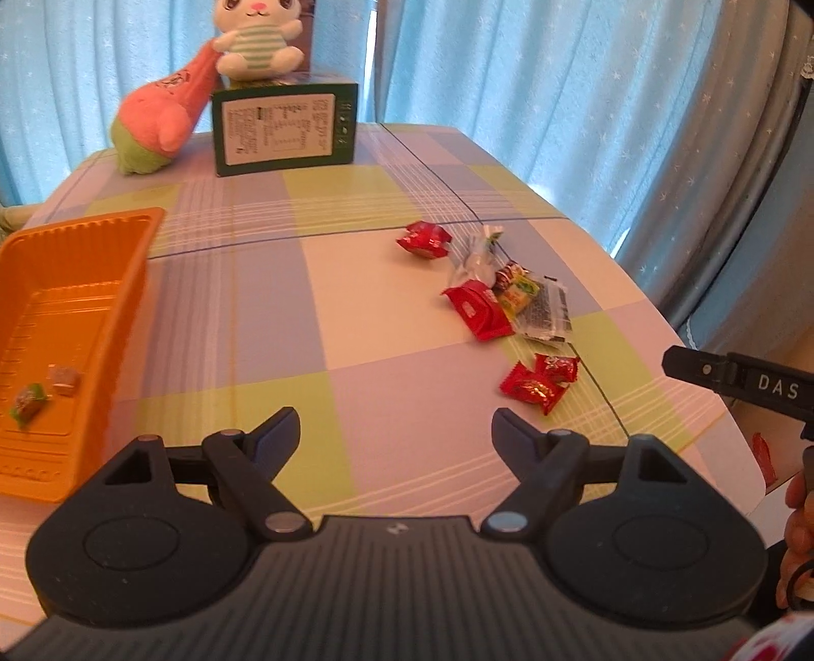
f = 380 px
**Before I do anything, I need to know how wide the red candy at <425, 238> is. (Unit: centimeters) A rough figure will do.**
About 5 cm.

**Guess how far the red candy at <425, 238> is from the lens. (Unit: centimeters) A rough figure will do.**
About 37 cm.

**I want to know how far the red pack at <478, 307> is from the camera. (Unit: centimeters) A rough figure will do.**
About 32 cm.

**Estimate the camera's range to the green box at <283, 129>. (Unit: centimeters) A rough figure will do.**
About 46 cm.

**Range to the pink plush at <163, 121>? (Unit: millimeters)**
About 410 mm.

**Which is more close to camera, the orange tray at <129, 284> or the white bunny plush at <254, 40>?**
The orange tray.

